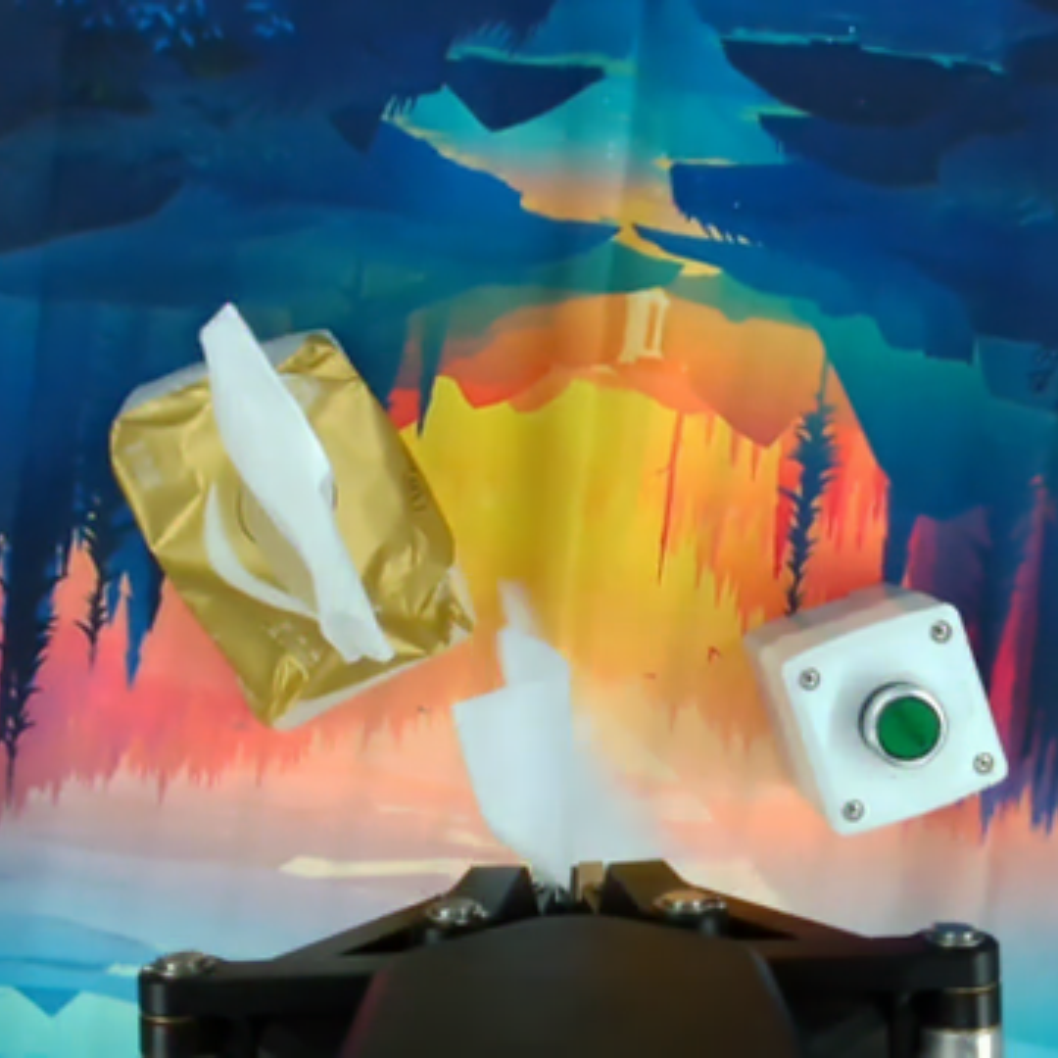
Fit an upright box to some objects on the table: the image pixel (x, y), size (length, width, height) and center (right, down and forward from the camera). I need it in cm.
1. gold tissue pack: [268, 486], [13.6, 9.9, 8.8], [-8.7, -0.3, 49.6] cm

